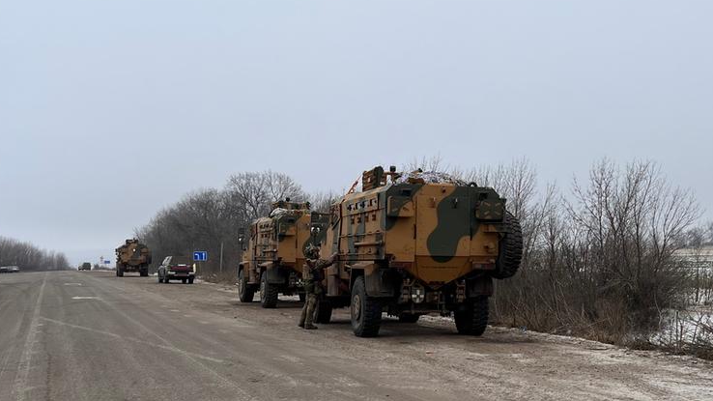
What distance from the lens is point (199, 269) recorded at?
58.4 metres

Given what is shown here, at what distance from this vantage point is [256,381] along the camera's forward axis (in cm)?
800

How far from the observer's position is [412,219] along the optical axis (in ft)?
41.2

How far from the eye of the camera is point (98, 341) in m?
11.9

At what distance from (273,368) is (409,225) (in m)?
4.57

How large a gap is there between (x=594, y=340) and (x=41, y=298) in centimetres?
2189

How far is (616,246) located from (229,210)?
64699mm

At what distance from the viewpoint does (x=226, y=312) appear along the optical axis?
64.1 ft

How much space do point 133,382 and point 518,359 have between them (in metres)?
5.57

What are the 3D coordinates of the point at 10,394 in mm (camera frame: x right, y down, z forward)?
(-3886, 2180, 7207)

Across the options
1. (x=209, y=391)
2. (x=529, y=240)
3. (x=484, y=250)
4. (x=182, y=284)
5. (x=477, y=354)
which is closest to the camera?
(x=209, y=391)

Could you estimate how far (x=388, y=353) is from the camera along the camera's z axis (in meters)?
10.8

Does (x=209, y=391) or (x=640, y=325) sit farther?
(x=640, y=325)

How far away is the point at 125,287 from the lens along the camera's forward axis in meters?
36.4

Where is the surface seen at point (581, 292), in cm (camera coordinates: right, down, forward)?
(504, 208, 1493)

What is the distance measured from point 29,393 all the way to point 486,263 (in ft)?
27.8

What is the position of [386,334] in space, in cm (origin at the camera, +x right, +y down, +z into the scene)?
(62, 279, 1359)

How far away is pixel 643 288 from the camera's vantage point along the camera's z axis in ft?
47.2

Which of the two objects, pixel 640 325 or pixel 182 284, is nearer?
pixel 640 325

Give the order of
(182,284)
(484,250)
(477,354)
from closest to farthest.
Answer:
(477,354), (484,250), (182,284)

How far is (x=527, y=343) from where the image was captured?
39.8 ft

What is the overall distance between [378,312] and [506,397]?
573 centimetres

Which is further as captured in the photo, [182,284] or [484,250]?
[182,284]
